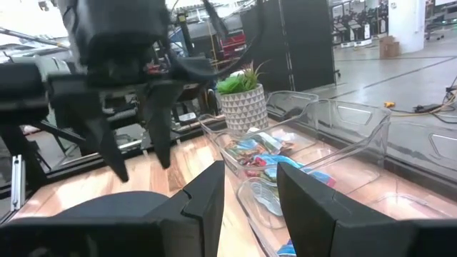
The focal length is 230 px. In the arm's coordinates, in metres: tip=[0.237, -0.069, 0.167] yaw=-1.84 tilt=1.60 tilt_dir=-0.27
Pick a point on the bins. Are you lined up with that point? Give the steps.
Bins: pixel (249, 171)
Going straight down, the gripper lands: below the image
Gap right in the image ≈ -0.003 m
Gap up in the image ≈ 0.269 m
Image right, in the arm's axes = (cos(yaw), sin(yaw)) = (cos(-1.84), sin(-1.84)) = (-0.266, -0.964)
Image up, in the arm's axes = (-sin(yaw), cos(yaw)) = (0.964, -0.266)
Move = gap right * image right + gap up * image up = -0.003 * (-0.266, -0.964) + 0.269 * (0.964, -0.266) = (0.260, -0.069) m
Goal = tip + move = (0.237, -0.069) + (0.260, -0.069) = (0.497, -0.138) m
Length of the move = sqrt(0.260^2 + (-0.069)^2) = 0.269 m
Lined up (within 0.02 m)? 0.269 >= 0.02, so no
